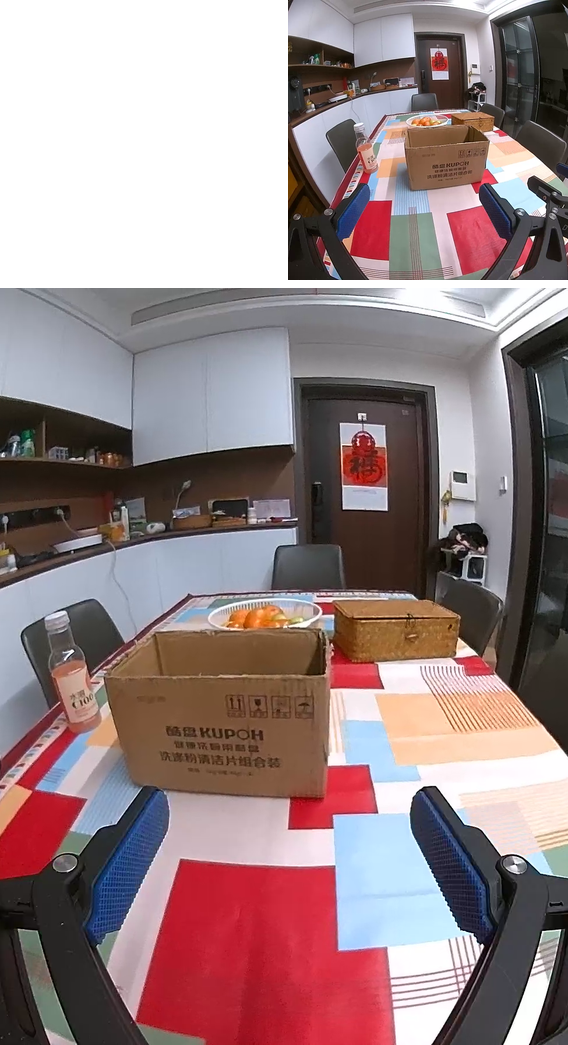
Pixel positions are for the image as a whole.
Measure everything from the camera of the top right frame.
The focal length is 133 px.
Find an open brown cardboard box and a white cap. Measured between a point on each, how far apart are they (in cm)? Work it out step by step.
Open brown cardboard box: at (445, 159), depth ≈ 34.3 cm
White cap: at (358, 126), depth ≈ 41.1 cm
Offset in the image plane ≈ 29.7 cm
Depth offset = 41.1 - 34.3 = 6.8 cm
Distance = √(offset in the image plane² + depth offset²) = √(29.7² + 6.8²) = 30.5 cm
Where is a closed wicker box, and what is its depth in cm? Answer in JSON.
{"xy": [472, 121], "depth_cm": 71.3}
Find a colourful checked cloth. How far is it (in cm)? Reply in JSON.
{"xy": [413, 224], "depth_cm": 29.1}
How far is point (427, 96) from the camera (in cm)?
185.5
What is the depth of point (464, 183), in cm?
39.3
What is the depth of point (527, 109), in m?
1.303
